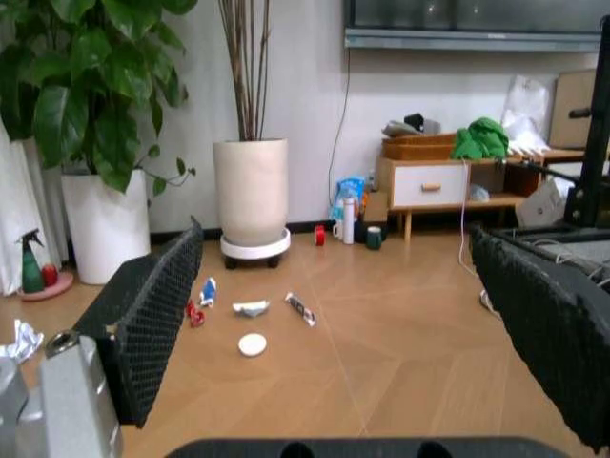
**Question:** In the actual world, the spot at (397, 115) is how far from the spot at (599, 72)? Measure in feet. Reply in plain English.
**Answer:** About 3.3 feet apart.

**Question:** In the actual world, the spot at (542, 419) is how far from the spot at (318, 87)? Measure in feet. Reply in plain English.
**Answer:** About 5.6 feet apart.

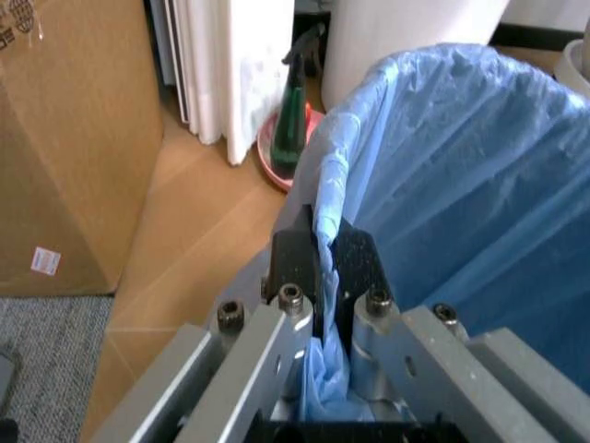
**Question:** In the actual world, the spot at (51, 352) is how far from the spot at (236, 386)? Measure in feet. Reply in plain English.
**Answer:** About 1.7 feet apart.

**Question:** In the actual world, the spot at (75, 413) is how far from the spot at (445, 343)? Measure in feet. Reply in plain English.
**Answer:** About 1.6 feet apart.

